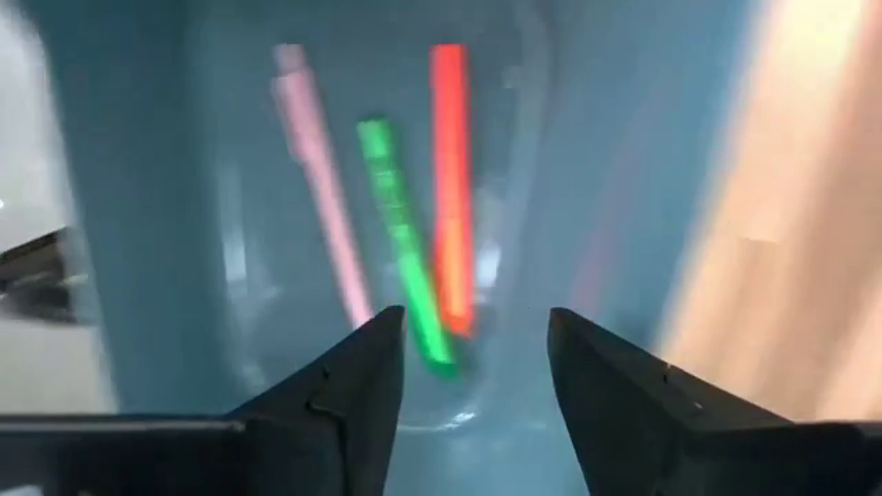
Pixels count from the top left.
Q1. Need to align with the pink pen at (320, 194): what's my horizontal and vertical correction?
1: 7.1 cm to the left and 0.7 cm up
2: 7.1 cm to the right and 0.7 cm up
A1. 1

Q2. Would the tool's pointing direction hit within 5 cm of the green pen at (401, 240)?
1: Yes
2: No
A2. 1

Q3. In end-effector terms, how much left/right and up/down until the tool tip points at the red-orange pen at (451, 181)?
A3. 0.7 cm to the left and 1.4 cm up

Q4. How far must the end effector move forward until its tips are level with the green pen at (401, 240)?
1: 6.5 cm
2: 20.1 cm
3: 11.4 cm
4: 3.7 cm
A4. 3

